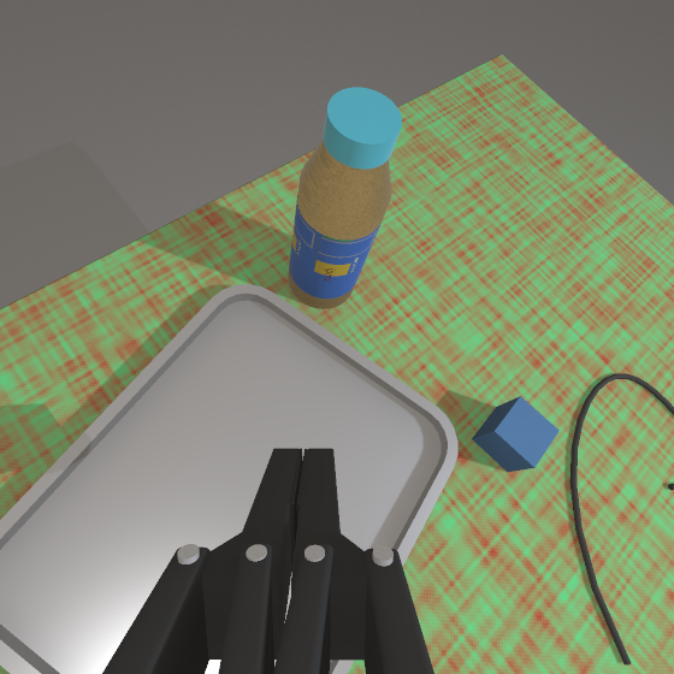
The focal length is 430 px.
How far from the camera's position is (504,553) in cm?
24.2

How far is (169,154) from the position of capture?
50.49 inches

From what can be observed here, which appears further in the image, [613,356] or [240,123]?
[240,123]

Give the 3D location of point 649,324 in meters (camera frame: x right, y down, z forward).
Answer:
(0.231, -0.009, 0.320)

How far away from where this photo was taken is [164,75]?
1396 mm

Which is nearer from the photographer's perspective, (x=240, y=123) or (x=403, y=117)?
(x=403, y=117)

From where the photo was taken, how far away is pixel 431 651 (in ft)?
0.715

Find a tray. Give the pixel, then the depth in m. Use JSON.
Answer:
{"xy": [208, 473], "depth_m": 0.229}

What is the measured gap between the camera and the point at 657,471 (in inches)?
10.87

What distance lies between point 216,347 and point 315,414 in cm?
7.1

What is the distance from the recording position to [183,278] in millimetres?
272

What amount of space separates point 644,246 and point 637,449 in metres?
0.171

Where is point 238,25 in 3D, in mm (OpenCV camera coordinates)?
(-350, -1111, 1540)

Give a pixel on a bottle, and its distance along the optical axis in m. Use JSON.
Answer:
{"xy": [342, 196], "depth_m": 0.187}

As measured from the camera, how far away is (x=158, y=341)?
0.254 m

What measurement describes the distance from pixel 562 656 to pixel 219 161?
1.367 metres

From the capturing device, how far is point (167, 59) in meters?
1.424

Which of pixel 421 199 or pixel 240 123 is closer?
pixel 421 199

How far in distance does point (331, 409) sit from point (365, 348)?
47mm

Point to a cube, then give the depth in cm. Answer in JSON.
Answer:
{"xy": [515, 435], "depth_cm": 23.9}
